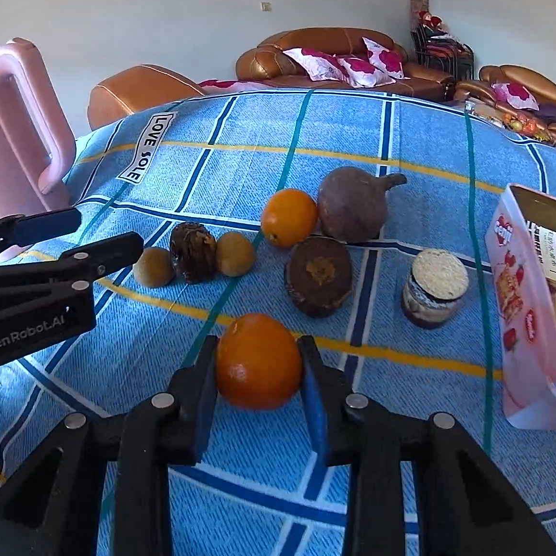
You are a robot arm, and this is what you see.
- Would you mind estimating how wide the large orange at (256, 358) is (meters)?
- Approximately 0.030 meters.
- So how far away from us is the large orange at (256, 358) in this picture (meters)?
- About 0.096 meters.
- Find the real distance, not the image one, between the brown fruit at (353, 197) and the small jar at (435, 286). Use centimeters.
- 6.9 centimeters
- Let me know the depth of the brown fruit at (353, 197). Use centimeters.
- Its depth is about 16.0 centimeters.
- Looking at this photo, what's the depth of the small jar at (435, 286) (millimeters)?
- 122 millimeters, roughly.
